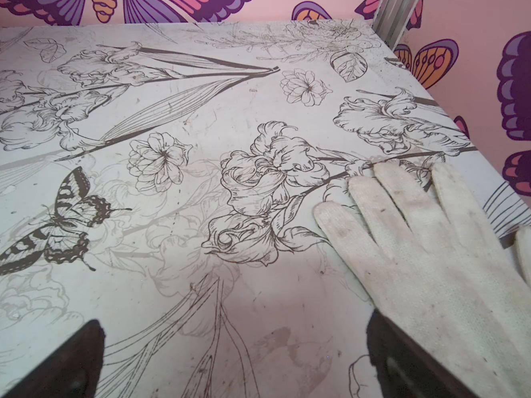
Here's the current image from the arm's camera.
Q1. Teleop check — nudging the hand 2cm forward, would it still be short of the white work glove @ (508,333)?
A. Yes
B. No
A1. A.

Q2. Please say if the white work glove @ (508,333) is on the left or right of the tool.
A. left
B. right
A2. B.

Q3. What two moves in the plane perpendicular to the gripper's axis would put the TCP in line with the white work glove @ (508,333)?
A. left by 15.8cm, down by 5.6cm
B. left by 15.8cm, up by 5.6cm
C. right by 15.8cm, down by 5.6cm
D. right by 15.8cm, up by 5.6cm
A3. C.

